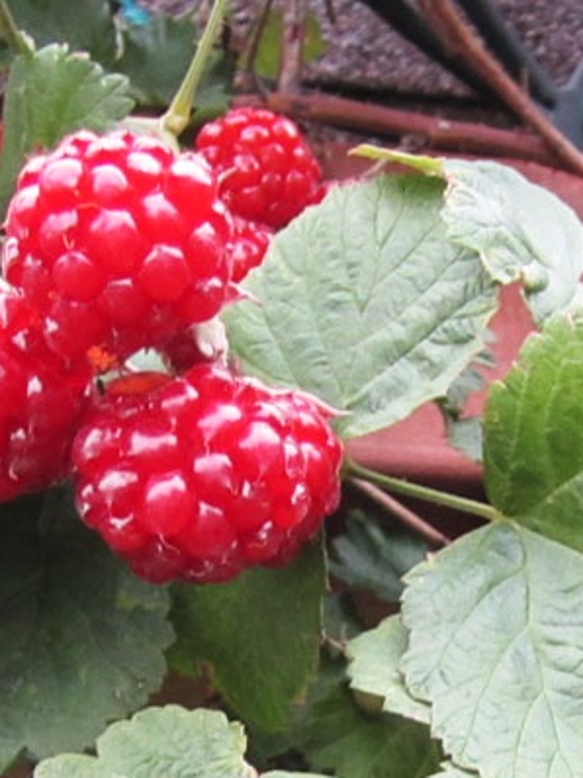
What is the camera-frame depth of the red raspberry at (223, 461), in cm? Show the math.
Edges: (71, 473), (341, 473)
Actual size across the view ≈ 2.1 cm
Size in pixels = 341 - 71 = 270 px
Focal length ≈ 2460 px
Depth = focal length * actual size / size in pixels = 2460 * 2.1 / 270 = 19.1 cm
